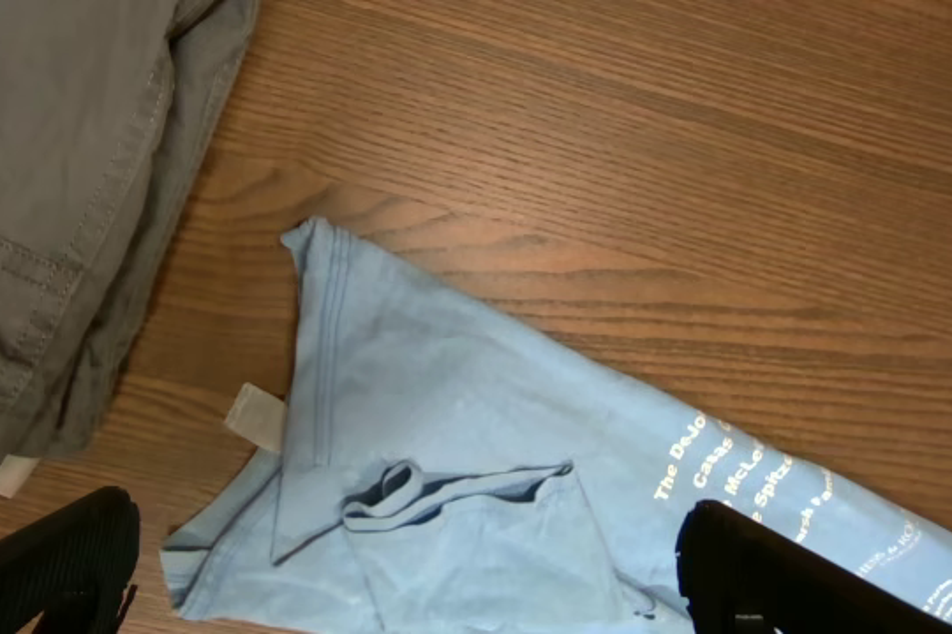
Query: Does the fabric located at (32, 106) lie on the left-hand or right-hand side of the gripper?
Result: left
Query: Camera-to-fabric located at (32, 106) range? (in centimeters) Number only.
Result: 19.8
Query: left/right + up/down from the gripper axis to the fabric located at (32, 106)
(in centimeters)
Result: left by 13.2, then up by 5.2
